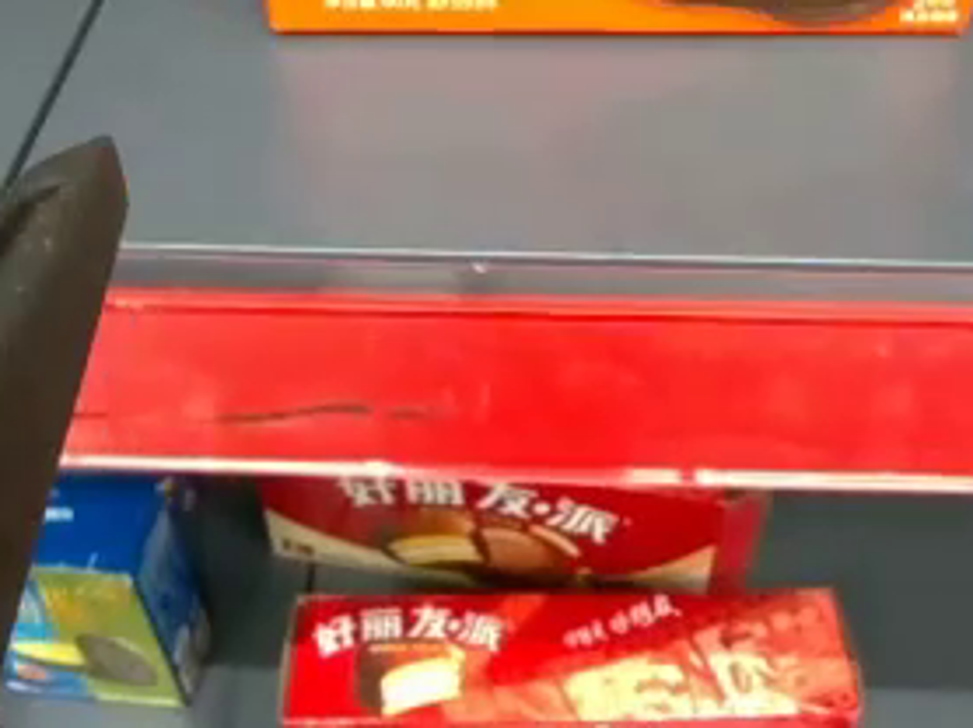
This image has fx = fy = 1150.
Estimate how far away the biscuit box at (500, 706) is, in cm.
49.6
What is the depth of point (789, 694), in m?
0.493
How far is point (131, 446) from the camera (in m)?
0.251
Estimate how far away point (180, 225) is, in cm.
24.9
